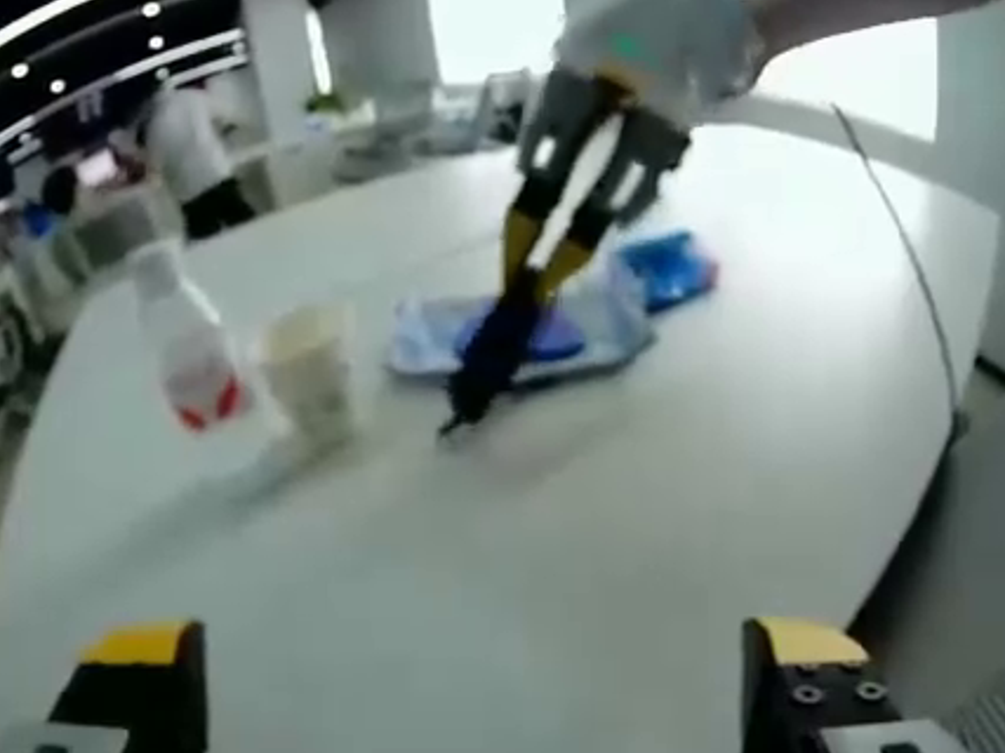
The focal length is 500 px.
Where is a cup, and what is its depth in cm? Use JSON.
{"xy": [302, 347], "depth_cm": 30.4}
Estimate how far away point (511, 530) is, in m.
0.277
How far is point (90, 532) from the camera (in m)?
0.307
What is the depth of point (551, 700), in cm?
19.8
